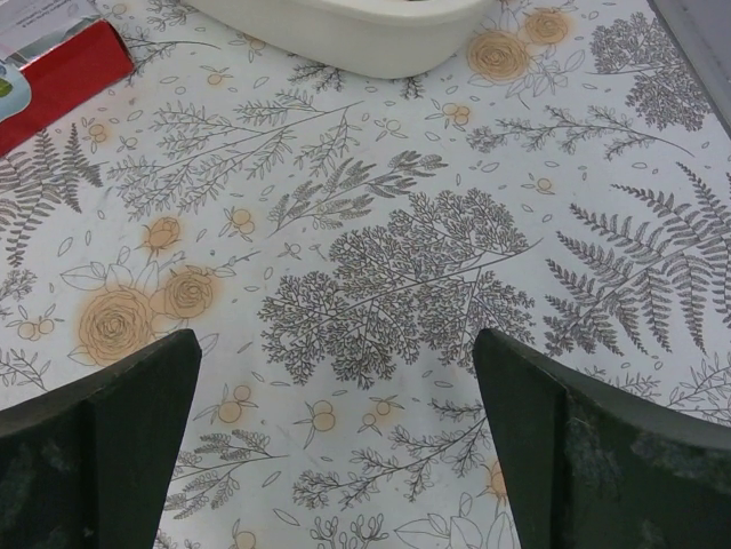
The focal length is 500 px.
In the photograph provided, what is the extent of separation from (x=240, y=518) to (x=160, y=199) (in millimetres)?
177

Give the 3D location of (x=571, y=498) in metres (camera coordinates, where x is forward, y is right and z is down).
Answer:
(0.091, 0.038, 0.041)

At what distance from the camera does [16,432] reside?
0.069 meters

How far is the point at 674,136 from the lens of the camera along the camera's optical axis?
30.5cm

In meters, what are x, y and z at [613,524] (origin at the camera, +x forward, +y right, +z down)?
(0.077, 0.038, 0.039)

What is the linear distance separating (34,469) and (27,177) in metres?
0.275

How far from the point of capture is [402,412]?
249 millimetres

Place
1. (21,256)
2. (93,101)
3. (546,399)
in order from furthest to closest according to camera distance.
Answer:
(93,101)
(21,256)
(546,399)

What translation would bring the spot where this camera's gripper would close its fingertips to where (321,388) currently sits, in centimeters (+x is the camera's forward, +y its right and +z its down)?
(10.1, -1.3, 3.8)

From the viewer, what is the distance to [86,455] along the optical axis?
0.267 feet

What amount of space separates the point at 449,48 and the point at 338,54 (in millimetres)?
62

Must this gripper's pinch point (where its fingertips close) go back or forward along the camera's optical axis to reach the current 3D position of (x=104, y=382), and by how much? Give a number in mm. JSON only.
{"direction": "back", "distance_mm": 53}

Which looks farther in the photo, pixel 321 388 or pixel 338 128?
pixel 338 128

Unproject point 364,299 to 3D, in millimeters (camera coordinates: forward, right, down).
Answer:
(266, -1, 13)

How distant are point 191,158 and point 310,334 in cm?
12.8

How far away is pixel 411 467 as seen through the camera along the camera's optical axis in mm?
241

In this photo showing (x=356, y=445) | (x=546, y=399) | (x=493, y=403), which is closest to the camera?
(x=546, y=399)

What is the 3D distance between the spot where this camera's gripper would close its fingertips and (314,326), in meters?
0.113

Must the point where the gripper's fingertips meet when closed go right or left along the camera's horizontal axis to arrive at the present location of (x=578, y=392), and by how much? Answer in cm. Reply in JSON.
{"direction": "right", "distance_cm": 4.9}

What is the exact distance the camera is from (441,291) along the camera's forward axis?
26.9cm

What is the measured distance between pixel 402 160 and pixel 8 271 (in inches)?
9.11

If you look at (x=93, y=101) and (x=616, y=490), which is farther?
(x=93, y=101)

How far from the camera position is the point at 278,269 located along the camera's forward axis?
0.269 meters

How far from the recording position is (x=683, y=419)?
0.281 feet

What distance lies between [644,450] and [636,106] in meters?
0.300

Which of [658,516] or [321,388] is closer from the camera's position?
[658,516]

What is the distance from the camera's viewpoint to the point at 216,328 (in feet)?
0.844
